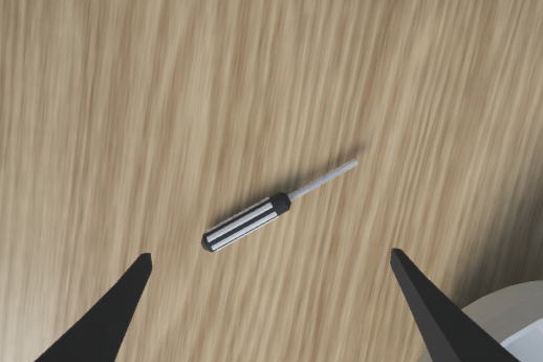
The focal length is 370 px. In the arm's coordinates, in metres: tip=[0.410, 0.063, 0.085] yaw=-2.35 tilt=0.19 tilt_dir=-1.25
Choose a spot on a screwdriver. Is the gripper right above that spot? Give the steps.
Screwdriver: pixel (261, 213)
Where the gripper would land: (259, 191)
Error right in the image ≈ 0.001 m
Error up in the image ≈ -0.009 m
Image right, in the arm's axes = (cos(yaw), sin(yaw)) = (cos(-2.35), sin(-2.35)) = (-0.703, -0.711)
Image up, in the arm's axes = (-sin(yaw), cos(yaw)) = (0.711, -0.703)
Move = error right × image right + error up × image up = 0.001 × (-0.703, -0.711) + (-0.009) × (0.711, -0.703) = (-0.007, 0.006) m
Goal = tip + move = (0.410, 0.063) + (-0.007, 0.006) = (0.403, 0.069) m
Length of the move = √((-0.007)² + 0.006²) = 0.009 m
Lined up (within 0.02 m)? 0.009 < 0.02, so yes
